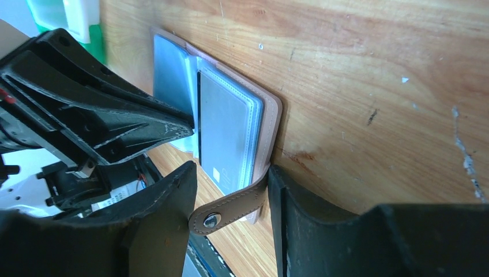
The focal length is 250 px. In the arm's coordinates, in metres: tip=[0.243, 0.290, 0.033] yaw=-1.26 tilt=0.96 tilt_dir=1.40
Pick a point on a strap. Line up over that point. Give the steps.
Strap: pixel (230, 204)
Spot straight below the gripper: (248, 159)
Error right in the picture ≈ 0.020 m (measured in the arm's xy plane; from this camera angle, the point appears left of the landing spot)
Error up in the picture ≈ -0.006 m
Picture right, in the arm's axes = (cos(yaw), sin(yaw)) = (cos(-1.26), sin(-1.26)) = (0.306, -0.952)
Picture up, in the arm's axes = (-sin(yaw), cos(yaw)) = (0.952, 0.306)
Move = error right · picture right + error up · picture up = 0.020 · (0.306, -0.952) + (-0.006) · (0.952, 0.306) = (0.000, -0.021) m
New position = tip + move = (0.243, 0.290) + (0.000, -0.021) = (0.243, 0.269) m
Length of the move = √(0.000² + (-0.021)²) = 0.021 m
Lined up before moving (within 0.02 m)? 0.021 ≥ 0.02, so no
